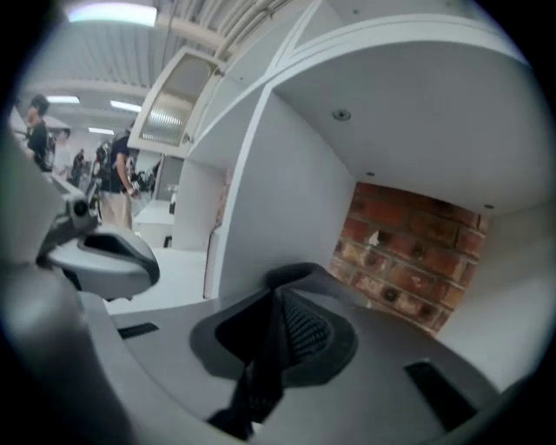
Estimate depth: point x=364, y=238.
About 11.2in.

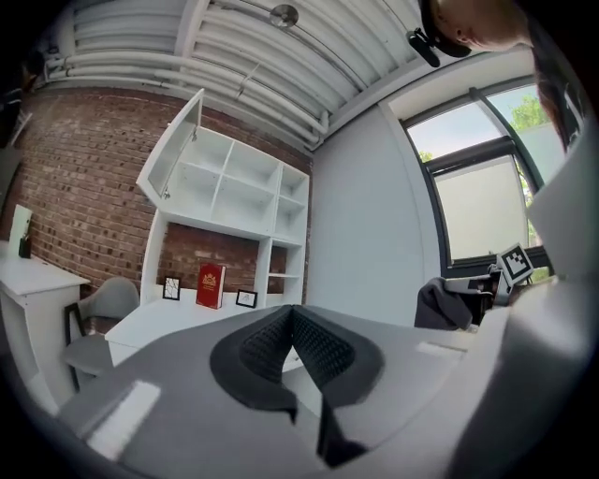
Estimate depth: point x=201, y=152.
About 34.5in.

